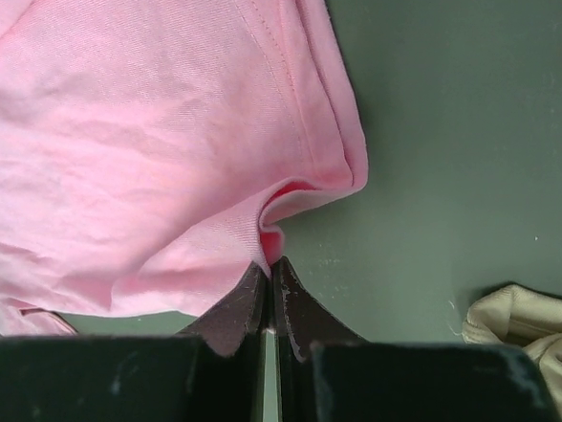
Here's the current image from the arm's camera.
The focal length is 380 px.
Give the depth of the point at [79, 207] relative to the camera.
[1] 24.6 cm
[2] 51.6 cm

[1]

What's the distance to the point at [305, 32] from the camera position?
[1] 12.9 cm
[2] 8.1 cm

[1]

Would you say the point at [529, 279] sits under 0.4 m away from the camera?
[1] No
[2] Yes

[2]

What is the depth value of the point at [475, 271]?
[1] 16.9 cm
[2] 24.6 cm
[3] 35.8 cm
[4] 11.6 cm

[1]

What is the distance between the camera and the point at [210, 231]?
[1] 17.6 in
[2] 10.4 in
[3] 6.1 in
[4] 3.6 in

[3]

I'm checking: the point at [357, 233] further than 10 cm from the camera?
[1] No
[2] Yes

[2]

